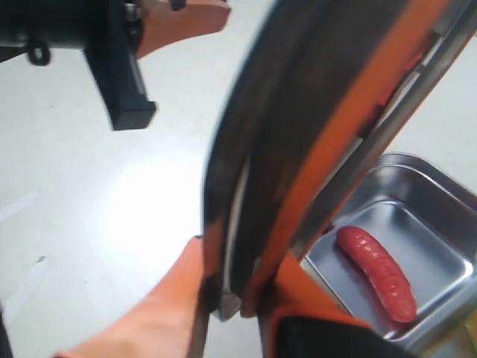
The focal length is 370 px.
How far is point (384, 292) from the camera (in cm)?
31.2
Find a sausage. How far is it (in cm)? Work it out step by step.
Location: (393, 289)
Edges: (369, 279), (395, 261)
Span in the image = √((395 - 369)² + (279 - 261)²) = 32 px
Physical span ≈ 2.7 cm
Depth = focal length × physical span / span in the image = 370 × 2.7 / 32 = 31.2 cm
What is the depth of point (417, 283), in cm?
33.1
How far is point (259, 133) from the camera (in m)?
0.07
